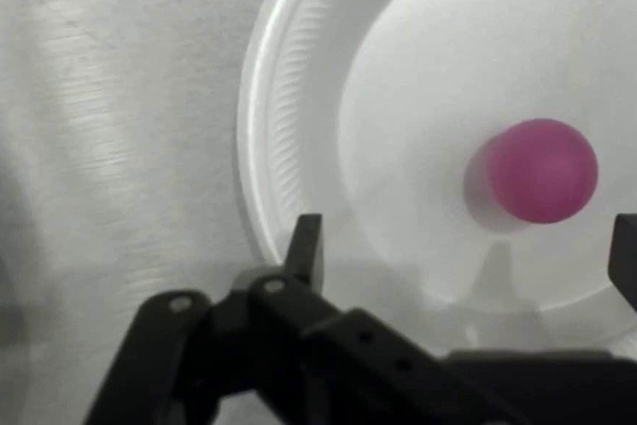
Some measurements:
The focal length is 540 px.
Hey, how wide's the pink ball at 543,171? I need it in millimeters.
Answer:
Around 38 mm across.
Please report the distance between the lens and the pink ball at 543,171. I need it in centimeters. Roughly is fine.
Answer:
18 cm from the camera.
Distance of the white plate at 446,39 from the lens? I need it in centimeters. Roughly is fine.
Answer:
21 cm or so.
